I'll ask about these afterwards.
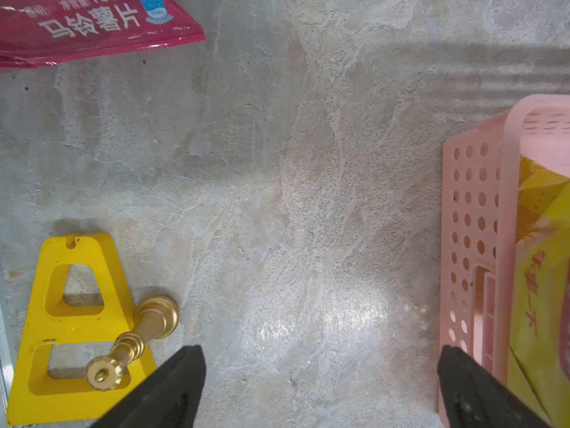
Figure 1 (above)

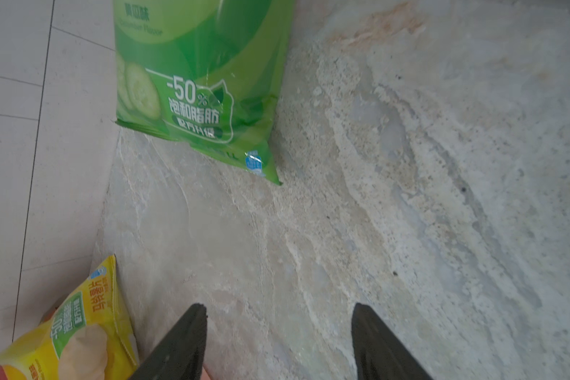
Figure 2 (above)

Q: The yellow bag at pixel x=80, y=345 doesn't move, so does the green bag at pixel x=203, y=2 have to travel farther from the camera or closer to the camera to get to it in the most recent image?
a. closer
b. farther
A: b. farther
